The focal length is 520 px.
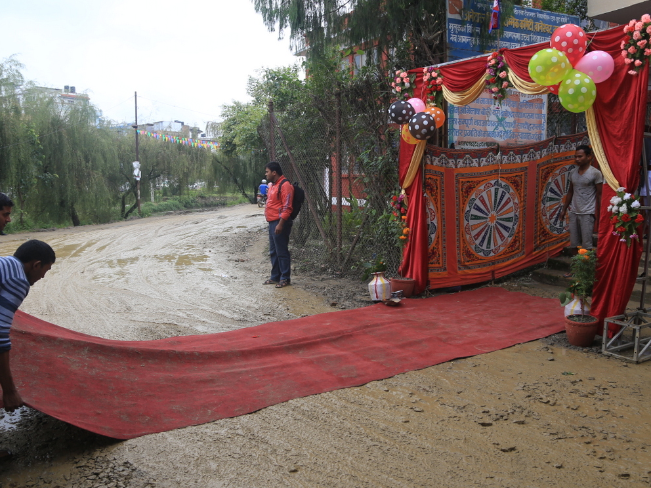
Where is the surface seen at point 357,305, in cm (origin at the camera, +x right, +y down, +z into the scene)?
(43, 85, 706)

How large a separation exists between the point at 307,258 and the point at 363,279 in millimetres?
2127

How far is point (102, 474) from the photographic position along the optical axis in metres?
2.97

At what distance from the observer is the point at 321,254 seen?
999 cm

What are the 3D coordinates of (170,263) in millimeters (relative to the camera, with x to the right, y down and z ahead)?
(-3227, 405, 10675)

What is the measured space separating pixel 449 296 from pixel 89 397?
5.18 m

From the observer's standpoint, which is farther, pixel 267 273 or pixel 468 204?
pixel 267 273

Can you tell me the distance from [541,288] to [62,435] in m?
6.64

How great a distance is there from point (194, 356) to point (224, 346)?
1.74 feet

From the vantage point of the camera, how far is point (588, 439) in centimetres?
336

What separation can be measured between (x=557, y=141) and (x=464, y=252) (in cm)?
255

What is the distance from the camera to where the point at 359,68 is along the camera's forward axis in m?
10.00

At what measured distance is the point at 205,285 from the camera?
8.46 meters

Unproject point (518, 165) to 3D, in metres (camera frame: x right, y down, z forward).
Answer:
(2.95, -1.19, 8.01)

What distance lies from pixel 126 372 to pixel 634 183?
16.3ft

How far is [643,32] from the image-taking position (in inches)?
194

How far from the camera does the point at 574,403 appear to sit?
12.9ft

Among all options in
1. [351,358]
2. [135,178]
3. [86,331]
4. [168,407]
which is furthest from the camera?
[135,178]

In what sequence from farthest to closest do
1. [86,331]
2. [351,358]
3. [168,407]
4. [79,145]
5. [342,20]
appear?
[79,145]
[342,20]
[86,331]
[351,358]
[168,407]

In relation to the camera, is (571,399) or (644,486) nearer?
(644,486)

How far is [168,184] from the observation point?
31969mm

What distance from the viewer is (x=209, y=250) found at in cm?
1251

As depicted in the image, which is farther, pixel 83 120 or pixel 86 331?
pixel 83 120
